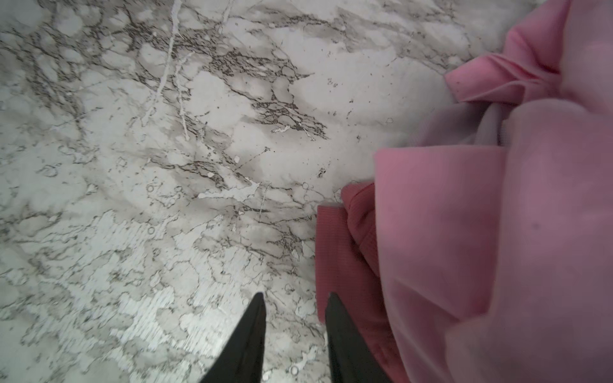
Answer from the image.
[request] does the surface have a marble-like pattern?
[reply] yes, it's pale with grey marble-like veining.
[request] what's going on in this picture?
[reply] a dark two-fingered gripper is over a white and grey marbled surface, with crumpled pink and darker rose fabric on the right.
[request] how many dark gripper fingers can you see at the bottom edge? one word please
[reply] two
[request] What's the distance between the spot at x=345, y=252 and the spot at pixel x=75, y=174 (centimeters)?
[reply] 21.7
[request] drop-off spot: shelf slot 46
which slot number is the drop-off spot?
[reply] slot 46
